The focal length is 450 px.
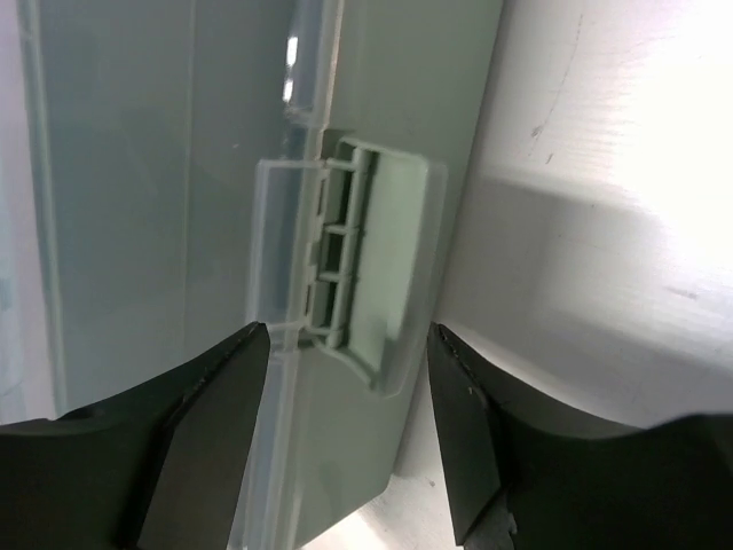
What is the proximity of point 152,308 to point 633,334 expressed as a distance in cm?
19.7

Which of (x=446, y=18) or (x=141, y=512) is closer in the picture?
(x=141, y=512)

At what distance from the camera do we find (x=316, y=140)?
0.548ft

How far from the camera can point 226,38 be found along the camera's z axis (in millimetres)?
157

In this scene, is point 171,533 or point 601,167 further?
point 601,167

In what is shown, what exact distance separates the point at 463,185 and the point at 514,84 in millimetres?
55

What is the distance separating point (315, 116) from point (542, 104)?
0.362 ft

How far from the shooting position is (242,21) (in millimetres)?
157

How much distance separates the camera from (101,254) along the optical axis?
0.161 meters

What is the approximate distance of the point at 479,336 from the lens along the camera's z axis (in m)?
0.250

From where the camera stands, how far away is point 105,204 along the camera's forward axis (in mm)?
157

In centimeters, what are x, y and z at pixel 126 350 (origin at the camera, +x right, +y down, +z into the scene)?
(-9.6, 2.7, 17.8)

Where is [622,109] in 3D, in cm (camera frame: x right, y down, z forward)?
(10.3, -7.0, 17.9)

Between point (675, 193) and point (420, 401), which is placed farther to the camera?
point (420, 401)

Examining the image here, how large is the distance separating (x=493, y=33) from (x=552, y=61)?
0.114 ft

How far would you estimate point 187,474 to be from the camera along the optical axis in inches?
3.30

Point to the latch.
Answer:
(384, 230)

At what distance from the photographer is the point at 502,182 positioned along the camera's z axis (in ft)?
0.743
